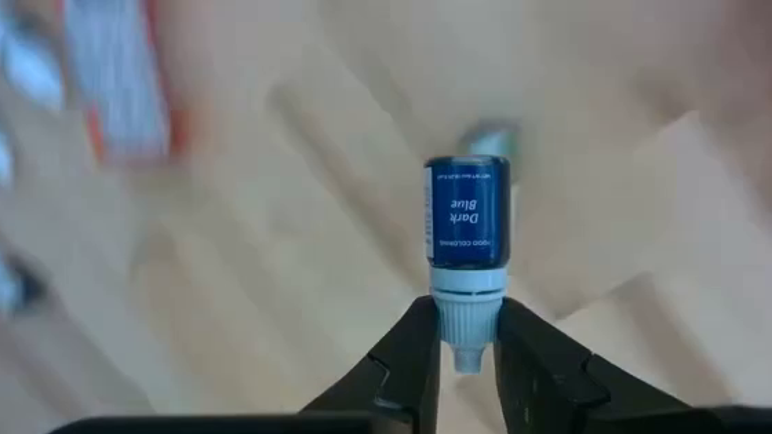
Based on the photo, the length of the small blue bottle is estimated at 5 centimetres.
